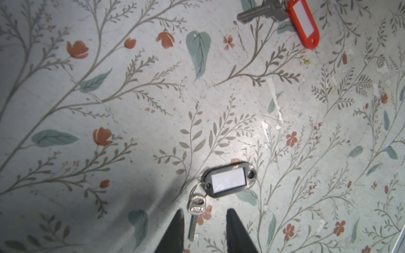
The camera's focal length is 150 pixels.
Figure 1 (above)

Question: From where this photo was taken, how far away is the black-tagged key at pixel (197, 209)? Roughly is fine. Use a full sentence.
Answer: The range from the camera to the black-tagged key at pixel (197, 209) is 124 millimetres.

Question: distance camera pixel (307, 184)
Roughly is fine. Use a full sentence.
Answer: The distance between the lens and pixel (307, 184) is 156 millimetres.

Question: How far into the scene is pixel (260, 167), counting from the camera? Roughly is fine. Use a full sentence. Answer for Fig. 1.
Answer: The distance between the lens and pixel (260, 167) is 139 millimetres.

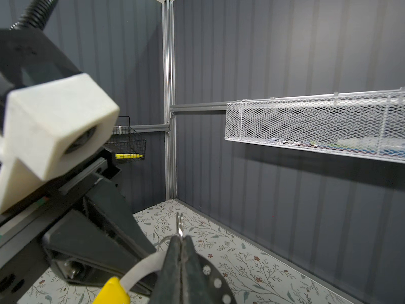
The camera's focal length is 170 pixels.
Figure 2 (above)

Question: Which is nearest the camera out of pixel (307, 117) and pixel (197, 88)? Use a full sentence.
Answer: Of pixel (307, 117) and pixel (197, 88), nearest the camera position is pixel (307, 117).

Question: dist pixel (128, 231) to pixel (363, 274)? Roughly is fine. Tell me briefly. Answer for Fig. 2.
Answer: Straight-line distance, pixel (128, 231) to pixel (363, 274): 625 millimetres.

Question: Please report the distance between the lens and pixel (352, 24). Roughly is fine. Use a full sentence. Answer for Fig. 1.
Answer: Seen from the camera, pixel (352, 24) lies at a depth of 163 millimetres.

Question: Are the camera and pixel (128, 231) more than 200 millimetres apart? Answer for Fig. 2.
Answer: No.

